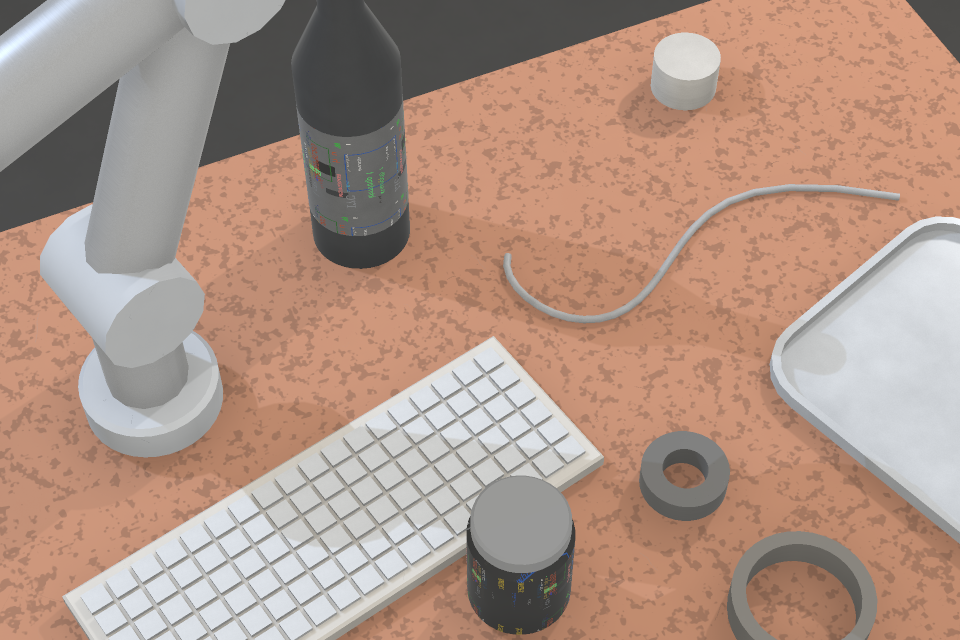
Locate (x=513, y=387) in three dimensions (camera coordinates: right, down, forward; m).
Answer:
(0.024, 0.049, 1.228)

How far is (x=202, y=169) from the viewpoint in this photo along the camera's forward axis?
54.06 inches

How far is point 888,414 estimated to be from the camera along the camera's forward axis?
123.0 cm

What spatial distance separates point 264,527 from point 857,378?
44.2 cm

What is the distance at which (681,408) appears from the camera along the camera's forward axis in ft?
4.059

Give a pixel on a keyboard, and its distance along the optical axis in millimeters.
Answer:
[344,515], 1166 millimeters

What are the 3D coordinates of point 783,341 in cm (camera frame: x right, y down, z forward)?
(22.3, 1.6, 125.7)

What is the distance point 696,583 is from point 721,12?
553 mm

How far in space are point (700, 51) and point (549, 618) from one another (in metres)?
0.520

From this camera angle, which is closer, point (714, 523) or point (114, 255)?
point (114, 255)

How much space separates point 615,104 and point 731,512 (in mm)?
391

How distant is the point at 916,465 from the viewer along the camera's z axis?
1.205 meters

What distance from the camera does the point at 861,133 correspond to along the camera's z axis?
54.90 inches

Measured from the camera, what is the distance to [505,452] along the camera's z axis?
1196 mm

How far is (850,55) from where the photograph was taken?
4.747 ft

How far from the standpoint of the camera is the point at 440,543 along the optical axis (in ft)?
3.784

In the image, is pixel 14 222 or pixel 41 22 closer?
pixel 41 22

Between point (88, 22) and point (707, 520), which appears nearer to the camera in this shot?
point (88, 22)
